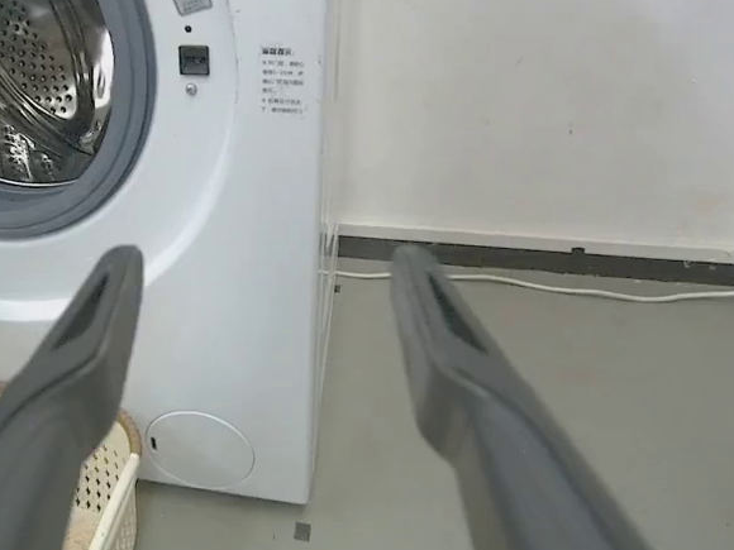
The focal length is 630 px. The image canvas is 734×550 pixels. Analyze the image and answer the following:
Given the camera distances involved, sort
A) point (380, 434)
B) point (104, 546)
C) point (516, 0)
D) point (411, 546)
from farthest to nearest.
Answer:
point (516, 0)
point (380, 434)
point (411, 546)
point (104, 546)

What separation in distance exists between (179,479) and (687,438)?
0.609 meters

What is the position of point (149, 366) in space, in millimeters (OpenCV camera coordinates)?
(-202, 86, 565)

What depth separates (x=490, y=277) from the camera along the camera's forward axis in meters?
1.106

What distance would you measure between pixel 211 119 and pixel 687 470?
26.69 inches

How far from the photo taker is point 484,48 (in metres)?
0.935

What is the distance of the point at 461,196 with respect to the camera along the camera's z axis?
1.061 m

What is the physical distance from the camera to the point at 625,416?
86.6 centimetres

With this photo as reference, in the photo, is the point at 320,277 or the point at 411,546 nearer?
the point at 320,277

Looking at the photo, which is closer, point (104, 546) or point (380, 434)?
point (104, 546)

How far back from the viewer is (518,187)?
3.447 feet

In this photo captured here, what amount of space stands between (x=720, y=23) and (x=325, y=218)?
2.352 feet

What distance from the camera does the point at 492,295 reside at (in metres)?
1.075

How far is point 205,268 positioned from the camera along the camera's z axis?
0.505 metres

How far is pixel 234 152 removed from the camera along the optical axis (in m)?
0.448

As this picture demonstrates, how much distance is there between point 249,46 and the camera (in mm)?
406

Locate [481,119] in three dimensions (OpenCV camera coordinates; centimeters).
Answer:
(17.2, -24.1, 99.1)

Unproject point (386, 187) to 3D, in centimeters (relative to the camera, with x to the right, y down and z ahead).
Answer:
(3.0, -14.7, 105.7)

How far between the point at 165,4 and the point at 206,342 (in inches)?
11.24

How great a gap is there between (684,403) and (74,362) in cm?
93.2

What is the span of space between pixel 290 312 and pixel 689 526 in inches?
19.78

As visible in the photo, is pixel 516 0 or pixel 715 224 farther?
pixel 715 224

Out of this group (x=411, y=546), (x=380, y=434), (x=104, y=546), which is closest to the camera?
(x=104, y=546)
